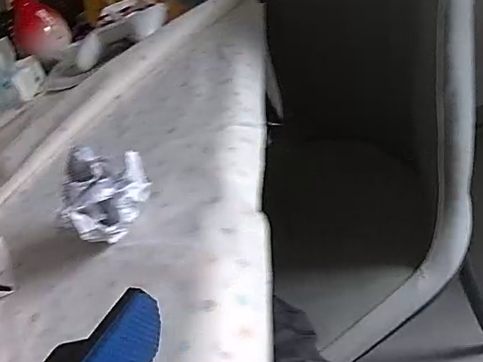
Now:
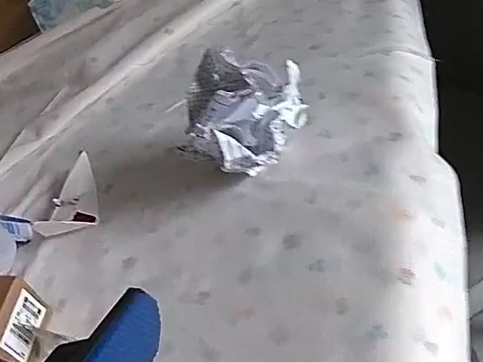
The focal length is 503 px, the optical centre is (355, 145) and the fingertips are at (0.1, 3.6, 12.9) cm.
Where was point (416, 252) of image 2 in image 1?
[219, 287]
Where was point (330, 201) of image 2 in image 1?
[161, 256]
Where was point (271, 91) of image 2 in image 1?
[115, 177]
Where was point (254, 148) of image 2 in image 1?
[106, 222]
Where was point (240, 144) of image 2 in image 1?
[93, 220]
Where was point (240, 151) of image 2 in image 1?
[92, 225]
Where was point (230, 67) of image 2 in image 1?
[83, 162]
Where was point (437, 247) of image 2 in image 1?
[240, 282]
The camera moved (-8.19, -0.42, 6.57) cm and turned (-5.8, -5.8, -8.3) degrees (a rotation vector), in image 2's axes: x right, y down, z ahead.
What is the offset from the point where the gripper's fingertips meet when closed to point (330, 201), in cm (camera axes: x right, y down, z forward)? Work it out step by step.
Same point in image 1: (161, 256)
Lens distortion: too large to triangulate
Depth ≈ 23.4 cm
Right of the camera = (x - centre x) × depth / focal length = (330 - 355) × 23.4 / 503 = -1.2 cm
Down from the camera = (y - centre y) × depth / focal length = (201 - 145) × 23.4 / 503 = 2.6 cm
Offset = (right, down, depth) - fingertips = (-1.2, 2.6, 23.4) - (0.1, 3.6, 12.9) = (-1.3, -1.0, 10.5) cm
Between the fingers? no
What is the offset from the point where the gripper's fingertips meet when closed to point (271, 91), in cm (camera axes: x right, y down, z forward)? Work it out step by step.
Same point in image 1: (115, 177)
Lens distortion: too large to triangulate
Depth ≈ 24.4 cm
Right of the camera = (x - centre x) × depth / focal length = (271 - 355) × 24.4 / 503 = -4.1 cm
Down from the camera = (y - centre y) × depth / focal length = (91 - 145) × 24.4 / 503 = -2.6 cm
Offset = (right, down, depth) - fingertips = (-4.1, -2.6, 24.4) - (0.1, 3.6, 12.9) = (-4.2, -6.2, 11.5) cm
Between the fingers? no
